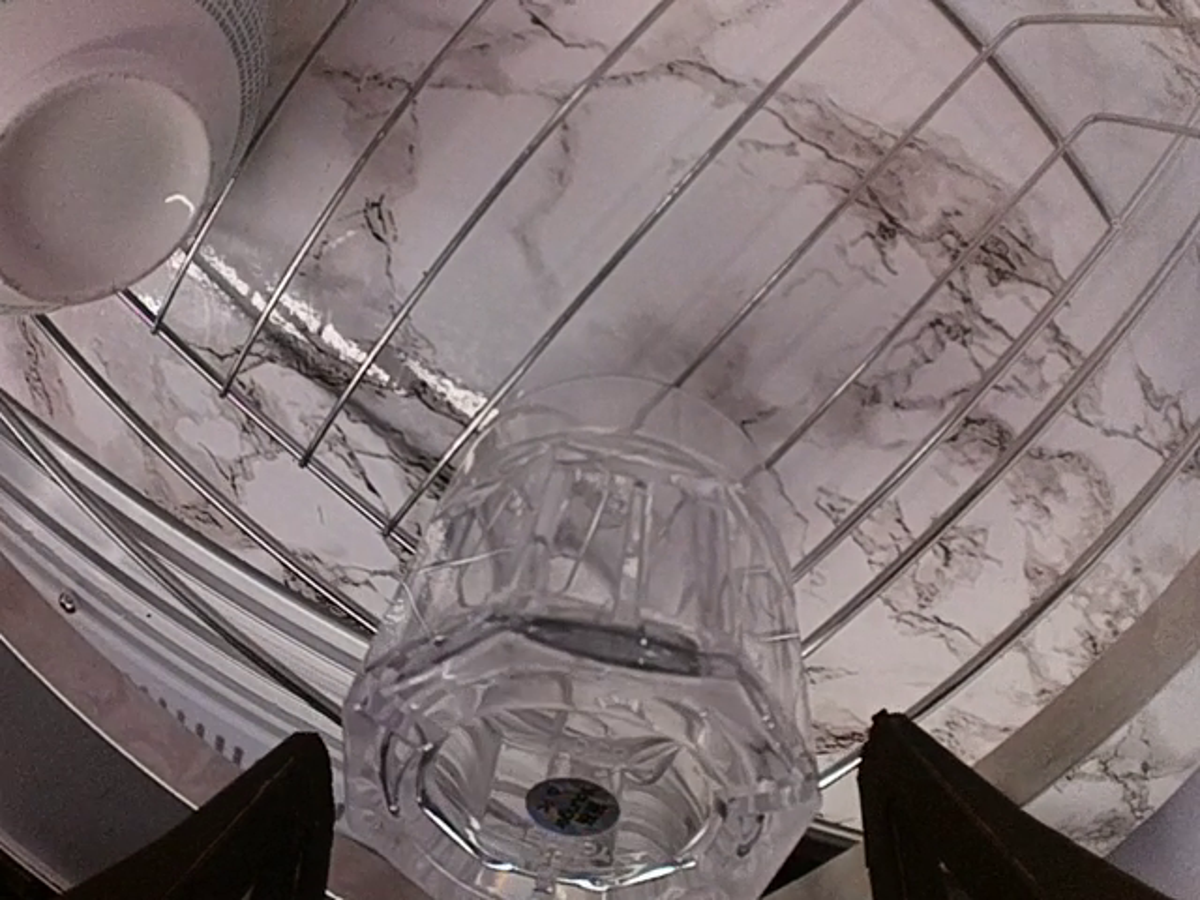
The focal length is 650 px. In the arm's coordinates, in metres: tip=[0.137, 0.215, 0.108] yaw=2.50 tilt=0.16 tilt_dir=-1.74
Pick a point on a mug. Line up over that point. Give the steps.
Mug: at (132, 98)
Spot straight below the gripper: (599, 768)
Gap right in the picture ≈ -0.074 m
Gap up in the picture ≈ 0.108 m
Picture right, in the arm's axes = (cos(yaw), sin(yaw)) = (cos(2.50), sin(2.50)) = (-0.801, 0.598)
Picture up, in the arm's axes = (-sin(yaw), cos(yaw)) = (-0.598, -0.801)
Move = gap right × picture right + gap up × picture up = -0.074 × (-0.801, 0.598) + 0.108 × (-0.598, -0.801) = (-0.005, -0.131) m
Goal = tip + move = (0.137, 0.215) + (-0.005, -0.131) = (0.132, 0.084) m
Length of the move = √((-0.005)² + (-0.131)²) = 0.131 m
Lined up to begin with (within 0.02 m)? 0.131 ≥ 0.02, so no
